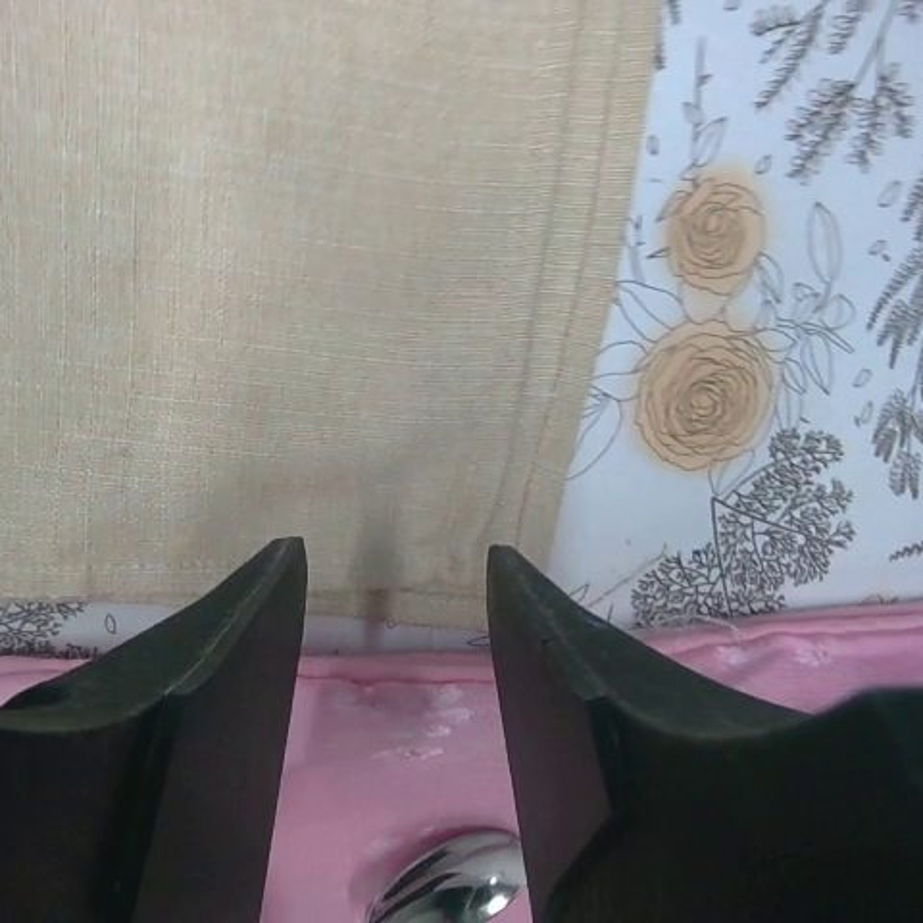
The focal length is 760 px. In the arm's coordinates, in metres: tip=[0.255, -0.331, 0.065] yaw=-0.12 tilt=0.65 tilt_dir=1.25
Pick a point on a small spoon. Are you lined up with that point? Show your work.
Small spoon: pixel (473, 875)
Where the gripper would land, going straight down: (369, 495)
Error right in the picture ≈ 0.029 m
Error up in the picture ≈ -0.112 m
Picture right, in the arm's axes = (cos(yaw), sin(yaw)) = (cos(-0.12), sin(-0.12)) = (0.993, -0.120)
Picture up, in the arm's axes = (-sin(yaw), cos(yaw)) = (0.120, 0.993)
Move = error right · picture right + error up · picture up = 0.029 · (0.993, -0.120) + (-0.112) · (0.120, 0.993) = (0.015, -0.115) m
New position = tip + move = (0.255, -0.331) + (0.015, -0.115) = (0.270, -0.446) m
Length of the move = √(0.015² + (-0.115)²) = 0.116 m
Lined up (within 0.02 m)? 0.116 ≥ 0.02, so no
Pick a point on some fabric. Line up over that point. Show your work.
Fabric: pixel (181, 283)
Where the gripper would land, going straight down: (369, 495)
Error right in the picture ≈ -0.043 m
Error up in the picture ≈ 0.053 m
Picture right, in the arm's axes = (cos(yaw), sin(yaw)) = (cos(-0.12), sin(-0.12)) = (0.993, -0.120)
Picture up, in the arm's axes = (-sin(yaw), cos(yaw)) = (0.120, 0.993)
Move = error right · picture right + error up · picture up = -0.043 · (0.993, -0.120) + 0.053 · (0.120, 0.993) = (-0.036, 0.058) m
New position = tip + move = (0.255, -0.331) + (-0.036, 0.058) = (0.219, -0.273) m
Length of the move = √((-0.036)² + 0.058²) = 0.068 m
Lined up to begin with (within 0.02 m)? 0.068 ≥ 0.02, so no
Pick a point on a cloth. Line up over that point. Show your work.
Cloth: pixel (400, 722)
Where the gripper would land, going straight down: (369, 495)
Error right in the picture ≈ 0.006 m
Error up in the picture ≈ -0.057 m
Picture right, in the arm's axes = (cos(yaw), sin(yaw)) = (cos(-0.12), sin(-0.12)) = (0.993, -0.120)
Picture up, in the arm's axes = (-sin(yaw), cos(yaw)) = (0.120, 0.993)
Move = error right · picture right + error up · picture up = 0.006 · (0.993, -0.120) + (-0.057) · (0.120, 0.993) = (-0.001, -0.057) m
New position = tip + move = (0.255, -0.331) + (-0.001, -0.057) = (0.254, -0.388) m
Length of the move = √((-0.001)² + (-0.057)²) = 0.057 m
Lined up to begin with (within 0.02 m)? 0.057 ≥ 0.02, so no
